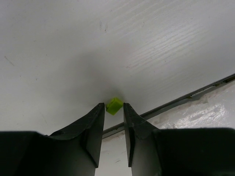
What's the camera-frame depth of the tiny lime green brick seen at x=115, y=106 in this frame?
14.5 centimeters

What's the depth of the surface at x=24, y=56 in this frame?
12.3 centimeters

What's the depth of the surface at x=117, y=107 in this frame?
14.6 centimeters

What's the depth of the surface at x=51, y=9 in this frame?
10.9 centimeters

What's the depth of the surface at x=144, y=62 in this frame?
13.3 centimeters

